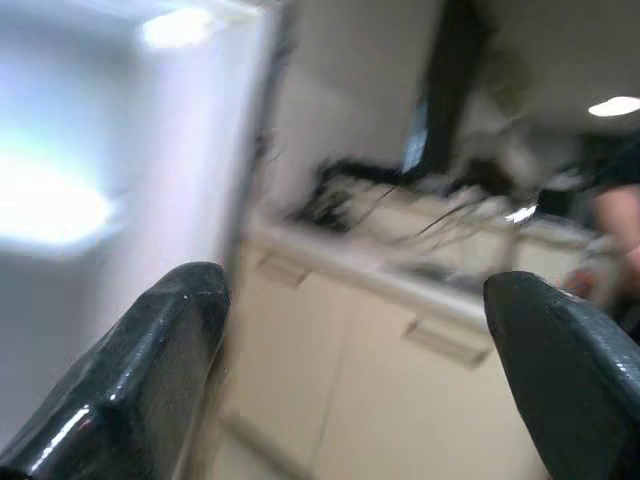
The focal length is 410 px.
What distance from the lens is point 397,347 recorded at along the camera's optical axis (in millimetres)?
911

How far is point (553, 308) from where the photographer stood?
0.074 m

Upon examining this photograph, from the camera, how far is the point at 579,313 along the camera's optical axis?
0.070 meters

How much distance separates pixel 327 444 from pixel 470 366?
0.392 meters

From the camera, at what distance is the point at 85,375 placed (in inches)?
2.32

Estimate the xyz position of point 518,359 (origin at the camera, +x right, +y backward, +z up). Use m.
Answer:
(0.042, -0.086, -0.025)

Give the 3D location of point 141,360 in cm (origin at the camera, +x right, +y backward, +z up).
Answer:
(-2.7, -6.1, -1.8)

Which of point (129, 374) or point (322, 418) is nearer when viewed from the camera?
point (129, 374)

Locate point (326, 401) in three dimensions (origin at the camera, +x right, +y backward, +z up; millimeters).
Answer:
(10, -980, -388)

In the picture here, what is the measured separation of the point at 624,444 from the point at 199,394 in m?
0.075

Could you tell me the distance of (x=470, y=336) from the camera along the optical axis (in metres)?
0.851

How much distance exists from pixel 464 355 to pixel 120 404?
2.914ft

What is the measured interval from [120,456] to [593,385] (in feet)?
0.235

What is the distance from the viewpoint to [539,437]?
7.8 cm

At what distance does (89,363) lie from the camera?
61 millimetres

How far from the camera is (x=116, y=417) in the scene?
57 millimetres

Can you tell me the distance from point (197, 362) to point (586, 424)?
70 mm

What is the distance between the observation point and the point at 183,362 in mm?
74
